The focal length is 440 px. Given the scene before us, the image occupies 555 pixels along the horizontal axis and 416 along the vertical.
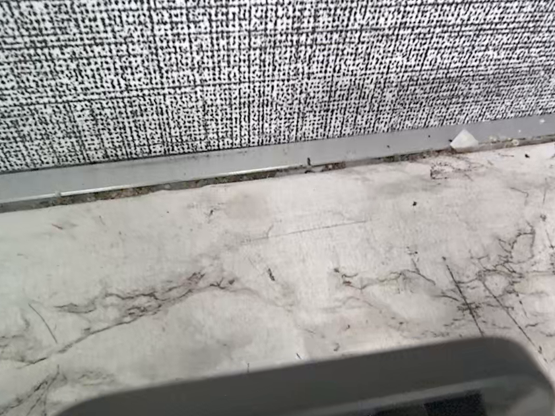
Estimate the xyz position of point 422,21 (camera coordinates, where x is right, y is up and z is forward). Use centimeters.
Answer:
(9.5, 11.2, 29.9)

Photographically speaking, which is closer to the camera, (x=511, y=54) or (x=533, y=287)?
(x=533, y=287)

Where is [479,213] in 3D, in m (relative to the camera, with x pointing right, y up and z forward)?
(0.142, -0.005, 0.306)

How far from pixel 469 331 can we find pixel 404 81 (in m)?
0.173

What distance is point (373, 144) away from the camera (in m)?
0.355

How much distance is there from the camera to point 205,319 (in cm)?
25.1

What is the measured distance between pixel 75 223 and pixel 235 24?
0.148m

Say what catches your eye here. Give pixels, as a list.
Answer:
- phone (292, 387)

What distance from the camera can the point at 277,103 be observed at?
0.321m

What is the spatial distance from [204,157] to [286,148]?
0.062m

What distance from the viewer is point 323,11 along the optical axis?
28.0 centimetres

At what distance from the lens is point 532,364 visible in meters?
0.055

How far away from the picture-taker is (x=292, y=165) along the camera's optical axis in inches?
13.27

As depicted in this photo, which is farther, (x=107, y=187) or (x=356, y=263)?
(x=107, y=187)

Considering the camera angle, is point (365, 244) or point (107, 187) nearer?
point (365, 244)

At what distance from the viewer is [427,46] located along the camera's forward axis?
31.3 centimetres

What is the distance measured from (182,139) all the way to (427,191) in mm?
177

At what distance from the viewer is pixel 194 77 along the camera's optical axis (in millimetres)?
294
